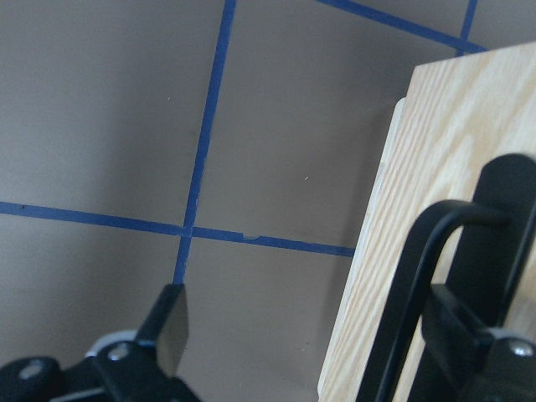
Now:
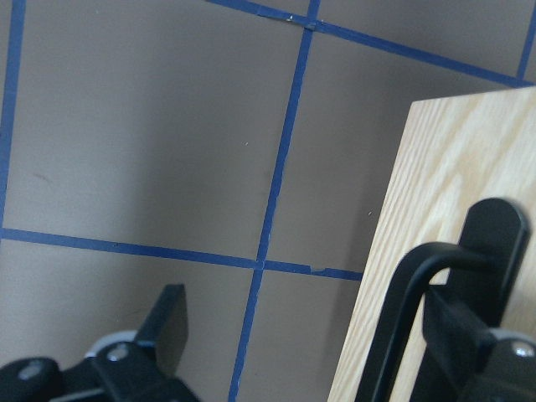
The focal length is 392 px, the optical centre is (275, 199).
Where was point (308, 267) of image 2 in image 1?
[241, 235]
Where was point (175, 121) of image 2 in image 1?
[87, 71]
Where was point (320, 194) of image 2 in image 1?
[252, 157]
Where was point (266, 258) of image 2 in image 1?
[194, 224]
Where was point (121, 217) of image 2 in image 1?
[29, 176]
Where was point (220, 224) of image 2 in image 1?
[142, 186]
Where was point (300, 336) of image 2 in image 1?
[233, 307]
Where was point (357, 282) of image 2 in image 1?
[293, 251]
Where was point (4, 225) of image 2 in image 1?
out of view
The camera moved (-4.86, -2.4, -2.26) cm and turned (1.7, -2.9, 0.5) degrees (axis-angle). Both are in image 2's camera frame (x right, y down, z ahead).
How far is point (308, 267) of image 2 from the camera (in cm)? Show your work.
Same point in image 1: (241, 235)
Lens distortion: small
Corrected for the turn = (241, 235) rotated by (-1.7, 2.9, -0.5) degrees = (261, 247)
Disparity in x = 261 - 308 = -47 px
Pixels from centre = 261 - 275 = -14 px
Depth = (focal length * move right - pixels from centre * move ahead) / disparity = (392 * (-4.86) - (-14) * (-2.26)) / (-47) = (-1905.12 - 31.64) / (-47) = -1936.76 / (-47) = 41.2 cm
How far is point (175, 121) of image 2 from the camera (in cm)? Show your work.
Same point in image 1: (87, 71)
Lens distortion: small
Corrected for the turn = (87, 71) rotated by (-1.7, 2.9, -0.5) degrees = (111, 88)
Disparity in x = 111 - 175 = -64 px
Pixels from centre = 111 - 275 = -164 px
Depth = (focal length * move right - pixels from centre * move ahead) / disparity = (392 * (-4.86) - (-164) * (-2.26)) / (-64) = (-1905.12 - 370.64) / (-64) = -2275.76 / (-64) = 35.6 cm
